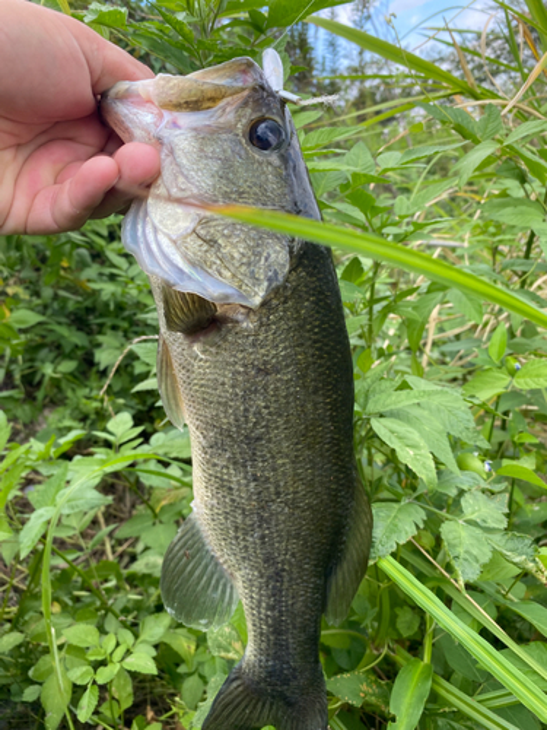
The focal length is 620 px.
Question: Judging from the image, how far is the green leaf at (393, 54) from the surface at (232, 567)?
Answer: About 0.365 m

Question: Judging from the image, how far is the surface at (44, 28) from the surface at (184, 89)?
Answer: About 0.087 m

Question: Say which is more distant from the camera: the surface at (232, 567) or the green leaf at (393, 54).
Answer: The green leaf at (393, 54)

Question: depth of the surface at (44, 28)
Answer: About 0.313 m

